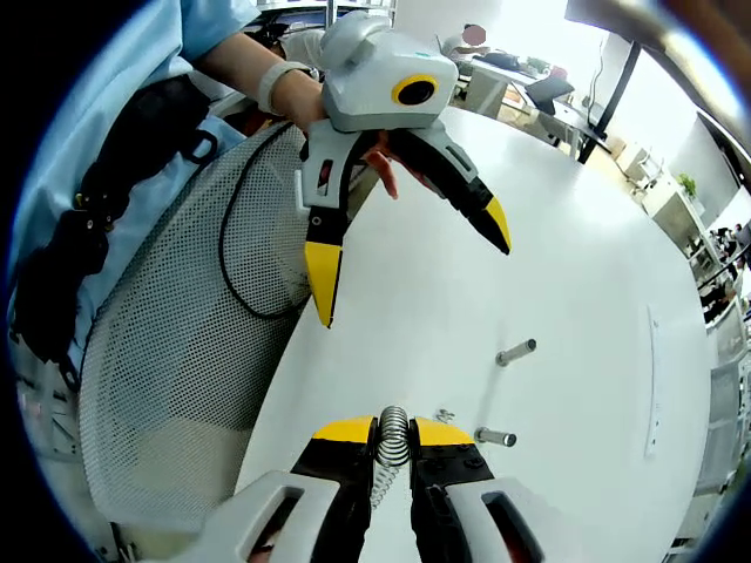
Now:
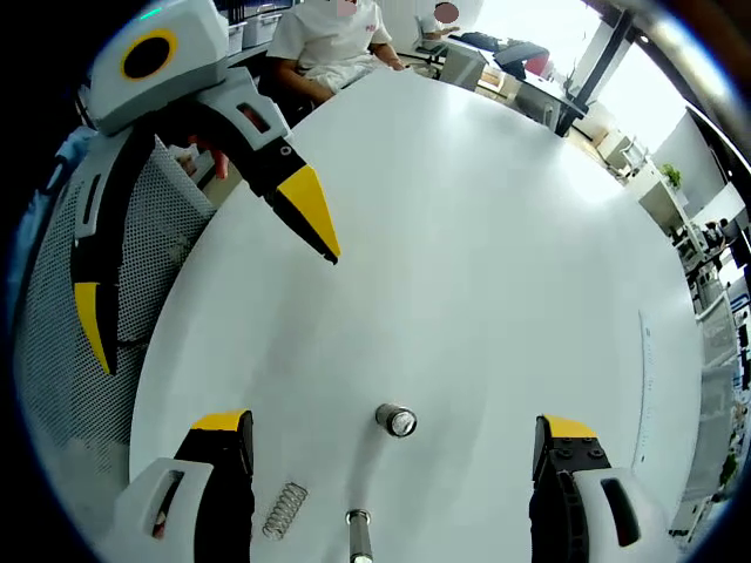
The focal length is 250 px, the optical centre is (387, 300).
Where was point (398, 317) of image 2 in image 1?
[497, 299]
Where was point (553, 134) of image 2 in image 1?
[576, 162]
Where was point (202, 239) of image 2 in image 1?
[344, 240]
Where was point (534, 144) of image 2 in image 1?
[562, 174]
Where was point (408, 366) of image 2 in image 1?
[507, 328]
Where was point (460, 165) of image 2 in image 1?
[517, 198]
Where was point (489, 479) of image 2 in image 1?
[556, 406]
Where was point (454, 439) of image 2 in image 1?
[535, 375]
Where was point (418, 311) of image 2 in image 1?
[508, 296]
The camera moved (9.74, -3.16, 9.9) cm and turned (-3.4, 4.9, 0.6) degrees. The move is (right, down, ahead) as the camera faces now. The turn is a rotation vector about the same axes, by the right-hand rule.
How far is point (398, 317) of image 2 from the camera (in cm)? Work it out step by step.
Match in image 1: (497, 299)
Lens distortion: too large to triangulate
Depth by eye ≈ 18.3 cm
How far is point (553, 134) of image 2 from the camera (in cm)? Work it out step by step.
Match in image 1: (576, 162)
Lens distortion: too large to triangulate
Depth by eye ≈ 39.9 cm
